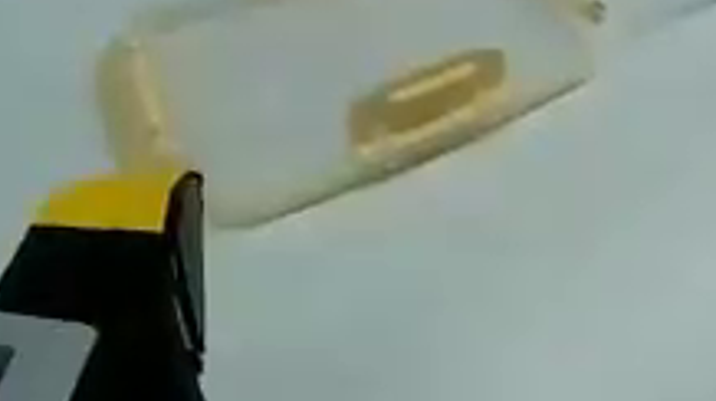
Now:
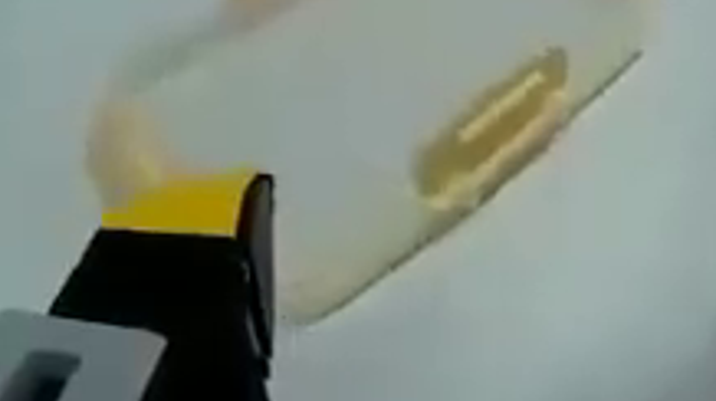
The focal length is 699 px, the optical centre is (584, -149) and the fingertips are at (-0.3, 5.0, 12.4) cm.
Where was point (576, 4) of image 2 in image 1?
[537, 32]
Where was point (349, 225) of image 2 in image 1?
[285, 174]
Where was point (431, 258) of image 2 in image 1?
[358, 199]
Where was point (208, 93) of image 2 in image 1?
[204, 50]
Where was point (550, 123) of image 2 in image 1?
[483, 117]
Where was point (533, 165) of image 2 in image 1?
[464, 149]
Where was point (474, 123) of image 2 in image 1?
[405, 90]
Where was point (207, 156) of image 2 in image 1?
[191, 93]
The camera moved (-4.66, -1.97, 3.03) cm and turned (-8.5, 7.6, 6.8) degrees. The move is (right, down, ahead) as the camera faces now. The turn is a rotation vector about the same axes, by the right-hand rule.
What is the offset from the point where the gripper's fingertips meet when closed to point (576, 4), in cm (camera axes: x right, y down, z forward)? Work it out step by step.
Same point in image 1: (537, 32)
Lens distortion: small
With the camera's turn undone = (537, 32) rotated by (8.5, -7.6, -6.8) degrees = (461, -64)
Shift in x = 461 - 576 = -115 px
Pixels from centre = 461 - 584 = -123 px
Depth = (focal length · move right - pixels from centre · move ahead) / shift = (699 · (-4.66) - (-123) · 3.03) / (-115) = (-3257.34 - (-372.69)) / (-115) = -2884.65 / (-115) = 25.1 cm
Right of the camera = (x - centre x) · depth / focal length = (576 - 584) · 25.1 / 699 = -0.3 cm
Down from the camera = (y - centre y) · depth / focal length = (4 - (-149)) · 25.1 / 699 = 5.5 cm
Offset = (right, down, depth) - fingertips = (-0.3, 5.5, 25.1) - (-0.3, 5.0, 12.4) = (0.0, 0.5, 12.7) cm
If I closed now, would that point be between the fingertips? no
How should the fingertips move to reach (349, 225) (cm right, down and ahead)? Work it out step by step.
Same point in image 1: (285, 174)
Lens distortion: large, but it has little effect on this depth
With the camera's turn undone = (285, 174) rotated by (8.5, -7.6, -6.8) degrees = (226, 109)
Shift in x = 226 - 349 = -123 px
Pixels from centre = 226 - 584 = -358 px
Depth = (focal length · move right - pixels from centre · move ahead) / shift = (699 · (-4.66) - (-358) · 3.03) / (-123) = (-3257.34 - (-1084.74)) / (-123) = -2172.6 / (-123) = 17.7 cm
Right of the camera ≈ -7.0 cm
Down from the camera ≈ 11.0 cm
Offset = (right, down, depth) - fingertips = (-7.0, 11.0, 17.7) - (-0.3, 5.0, 12.4) = (-6.7, 6.0, 5.3) cm
If I closed now, would that point be between the fingertips? no
